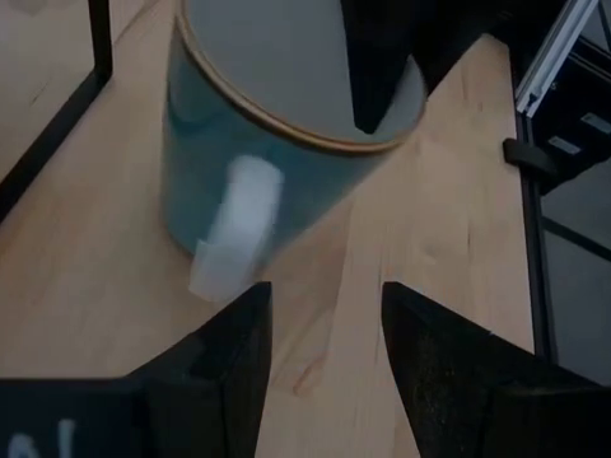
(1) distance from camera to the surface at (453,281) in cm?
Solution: 28
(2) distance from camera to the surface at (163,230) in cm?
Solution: 22
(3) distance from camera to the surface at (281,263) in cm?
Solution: 24
